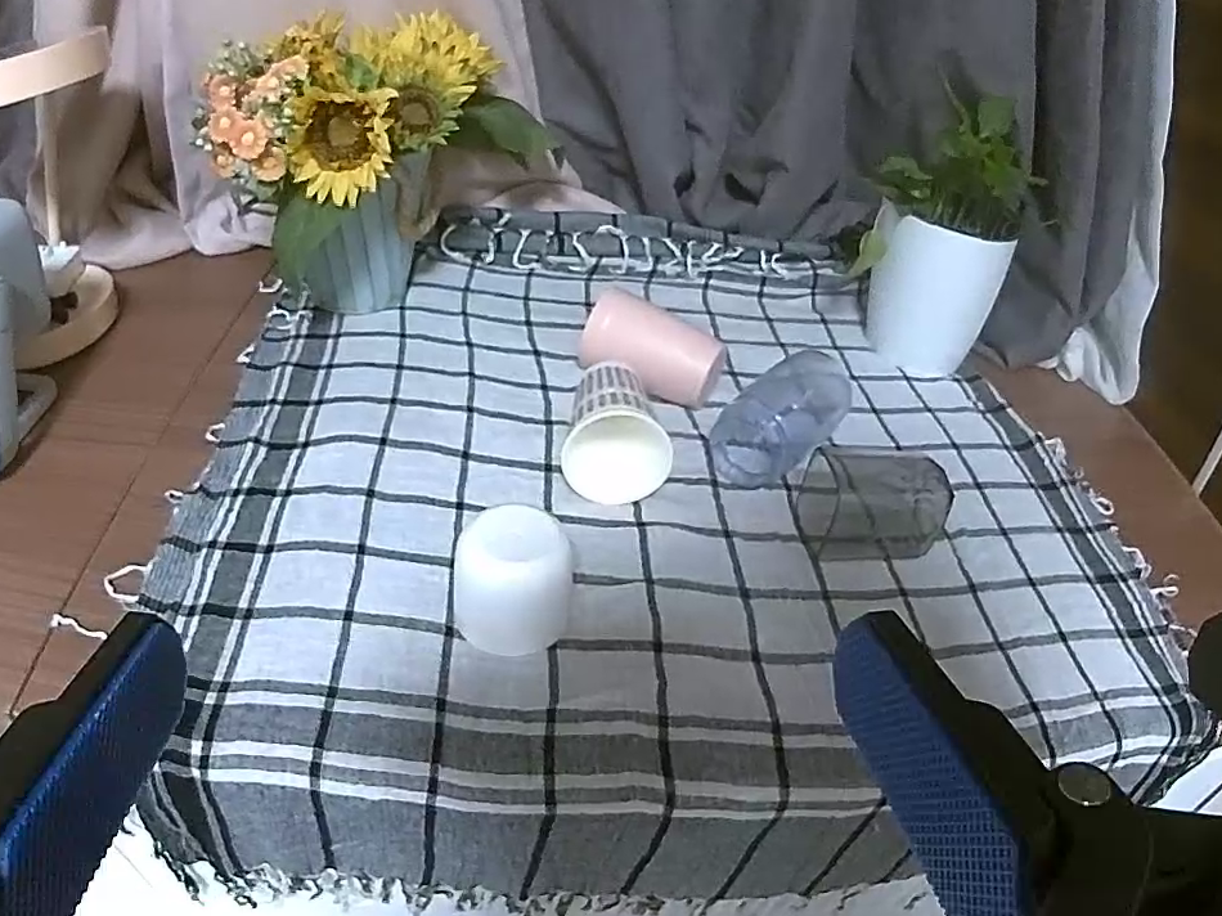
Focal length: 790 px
How wide should I open the fingers to get around the white cup @ (515, 567), in cm? A rough figure will do. Number only. -> 6
Between the green leafy plant @ (971, 184) and the checked cloth, which is nearer the lens? -> checked cloth
Distance of the white cup @ (515, 567) relative to the checked cloth @ (672, 754), in cm? A rough figure will do. Number only. -> 13
